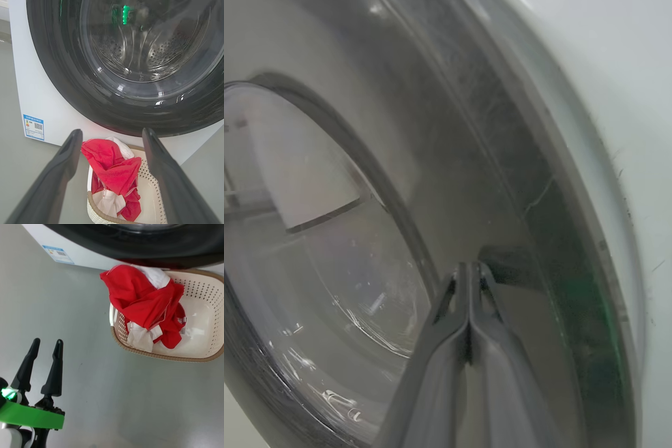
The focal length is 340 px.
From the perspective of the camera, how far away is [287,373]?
33.3 cm

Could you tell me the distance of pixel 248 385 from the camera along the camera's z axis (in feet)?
1.080

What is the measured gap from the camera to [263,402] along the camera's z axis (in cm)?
32.5

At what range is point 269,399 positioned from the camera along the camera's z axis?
326 mm
